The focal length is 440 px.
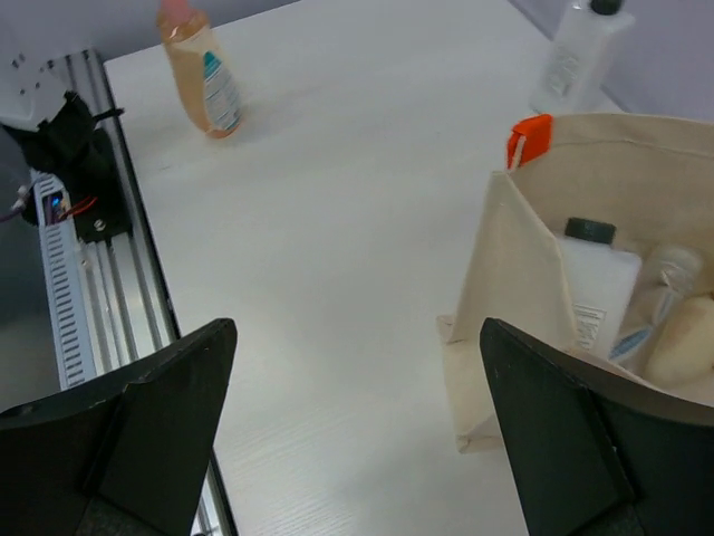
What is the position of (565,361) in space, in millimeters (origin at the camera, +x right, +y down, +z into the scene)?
(48, 21, 102)

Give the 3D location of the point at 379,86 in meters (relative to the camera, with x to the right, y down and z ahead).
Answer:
(0.029, -0.297, 0.694)

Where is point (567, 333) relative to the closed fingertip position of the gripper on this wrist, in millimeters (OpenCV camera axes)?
(121, 16, 104)

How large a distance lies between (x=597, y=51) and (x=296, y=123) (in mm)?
411

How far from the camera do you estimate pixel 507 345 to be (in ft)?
0.411

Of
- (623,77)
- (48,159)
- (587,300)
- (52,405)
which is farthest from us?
(623,77)

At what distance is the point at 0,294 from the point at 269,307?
0.348 meters

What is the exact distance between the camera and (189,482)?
111mm

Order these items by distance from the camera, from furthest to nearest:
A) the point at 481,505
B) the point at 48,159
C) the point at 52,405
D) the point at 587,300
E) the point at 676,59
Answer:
the point at 676,59 > the point at 48,159 > the point at 481,505 > the point at 587,300 > the point at 52,405

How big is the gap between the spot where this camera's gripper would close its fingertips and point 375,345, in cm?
36.1

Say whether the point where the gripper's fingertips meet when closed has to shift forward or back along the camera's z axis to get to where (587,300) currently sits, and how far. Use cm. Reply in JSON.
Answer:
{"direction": "forward", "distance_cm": 18.7}

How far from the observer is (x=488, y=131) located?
64.4 centimetres

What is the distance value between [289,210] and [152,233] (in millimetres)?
194

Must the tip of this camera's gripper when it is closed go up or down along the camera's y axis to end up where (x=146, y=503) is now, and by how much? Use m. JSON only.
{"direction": "down", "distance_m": 0.028}

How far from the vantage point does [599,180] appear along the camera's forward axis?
399mm

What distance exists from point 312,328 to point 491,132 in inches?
15.39

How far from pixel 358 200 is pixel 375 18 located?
0.397m

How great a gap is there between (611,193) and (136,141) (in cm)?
64.3

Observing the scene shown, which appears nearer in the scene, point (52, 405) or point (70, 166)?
point (52, 405)

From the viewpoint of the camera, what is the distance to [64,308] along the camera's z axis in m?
0.536

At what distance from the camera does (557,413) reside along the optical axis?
0.093 metres

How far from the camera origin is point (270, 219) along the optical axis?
1.924 ft

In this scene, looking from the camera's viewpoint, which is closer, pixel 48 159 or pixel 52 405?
pixel 52 405

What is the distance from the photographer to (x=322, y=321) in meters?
0.520

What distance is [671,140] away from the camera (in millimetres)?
349

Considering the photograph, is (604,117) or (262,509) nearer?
(604,117)

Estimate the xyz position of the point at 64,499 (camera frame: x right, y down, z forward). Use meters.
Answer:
(-0.045, 0.034, 0.066)
